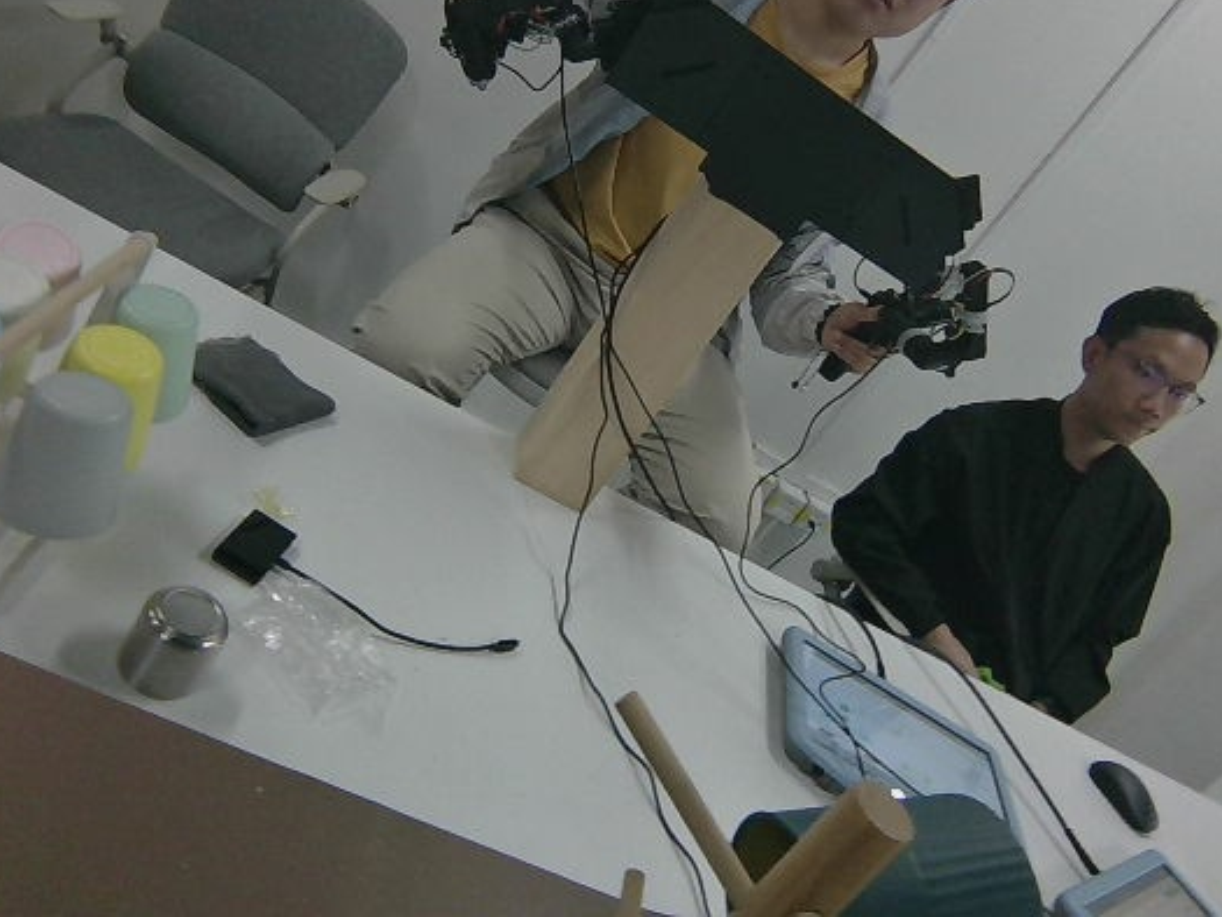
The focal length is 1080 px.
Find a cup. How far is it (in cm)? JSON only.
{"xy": [154, 310], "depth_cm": 78.6}
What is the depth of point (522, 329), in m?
1.50
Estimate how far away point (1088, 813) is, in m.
1.37
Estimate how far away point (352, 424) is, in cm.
112.8
